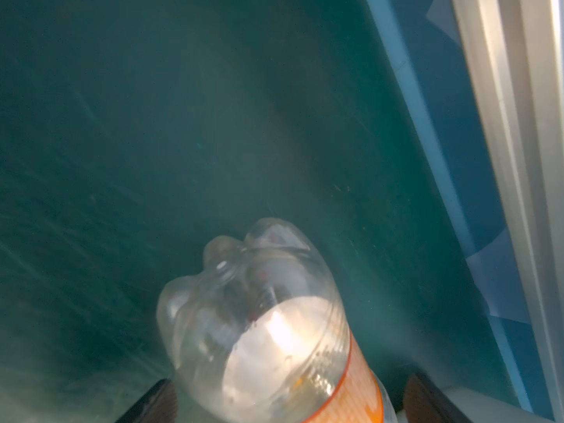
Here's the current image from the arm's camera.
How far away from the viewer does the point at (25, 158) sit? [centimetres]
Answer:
8.5
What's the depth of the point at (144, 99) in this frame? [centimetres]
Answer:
10.2
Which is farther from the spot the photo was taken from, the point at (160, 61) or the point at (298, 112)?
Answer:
point at (298, 112)
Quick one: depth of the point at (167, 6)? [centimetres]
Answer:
10.6
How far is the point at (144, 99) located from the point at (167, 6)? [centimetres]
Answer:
3.5
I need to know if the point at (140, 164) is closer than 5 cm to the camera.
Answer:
No.
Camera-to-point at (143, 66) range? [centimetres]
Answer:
10.2
